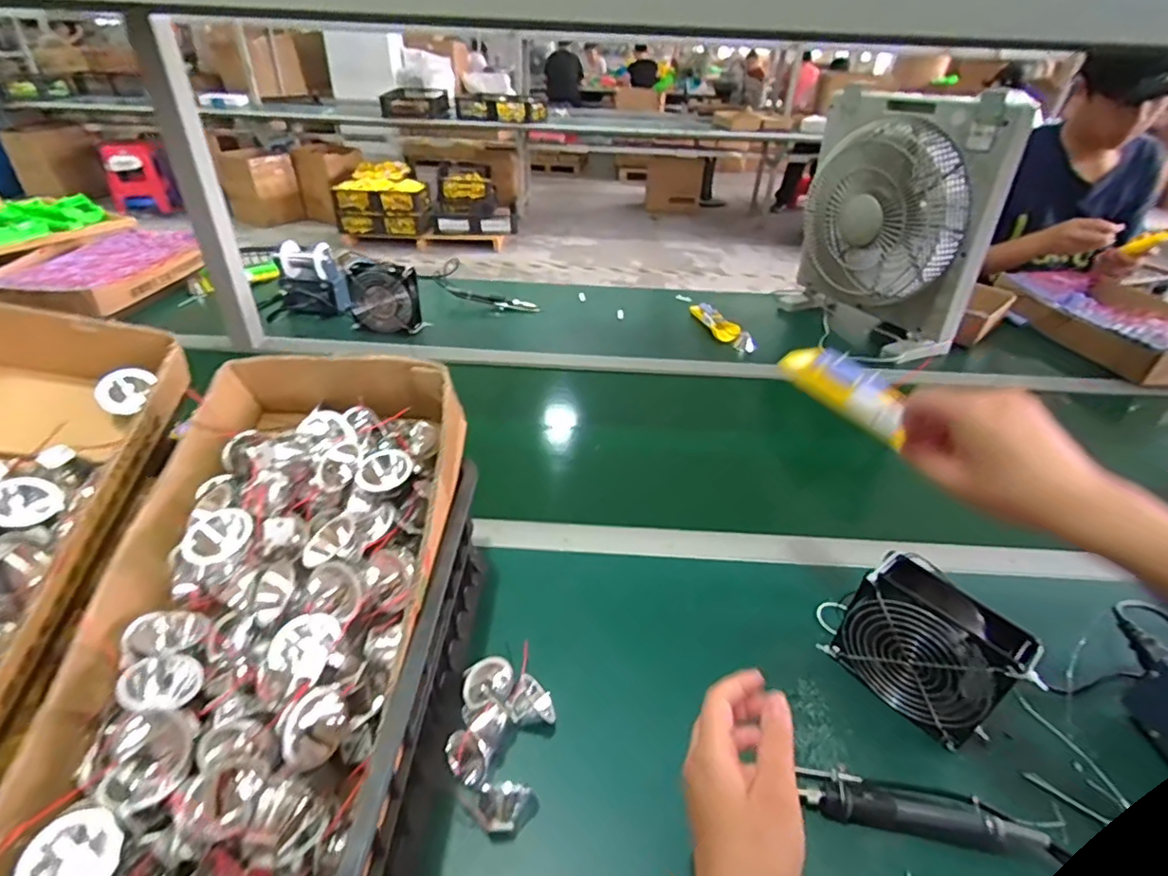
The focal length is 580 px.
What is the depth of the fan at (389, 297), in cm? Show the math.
Opposite edges: (349, 297), (420, 297)
True size ~ 12.9 cm
Size in the image = 420 - 349 = 71 px
Depth = focal length * true size / size in the image = 580 * 12.9 / 71 = 105.4 cm
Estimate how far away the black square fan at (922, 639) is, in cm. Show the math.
Opposite edges: (851, 594), (1002, 700)
True size ~ 15.7 cm
Size in the image = sqrt((1002 - 851)**2 + (700 - 594)**2) = 184 px
Depth = focal length * true size / size in the image = 580 * 15.7 / 184 = 49.5 cm
